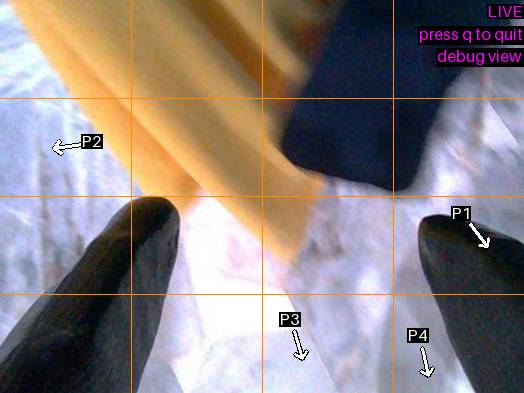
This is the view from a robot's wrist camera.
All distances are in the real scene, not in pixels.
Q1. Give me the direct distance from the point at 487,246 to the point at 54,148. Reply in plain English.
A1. Around 106.7 cm.

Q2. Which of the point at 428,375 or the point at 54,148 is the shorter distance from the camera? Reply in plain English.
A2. It's the point at 428,375.

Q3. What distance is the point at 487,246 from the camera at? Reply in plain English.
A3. It's roughly 7.4 cm from the lens.

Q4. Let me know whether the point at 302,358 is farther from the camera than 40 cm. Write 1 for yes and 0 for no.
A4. 1

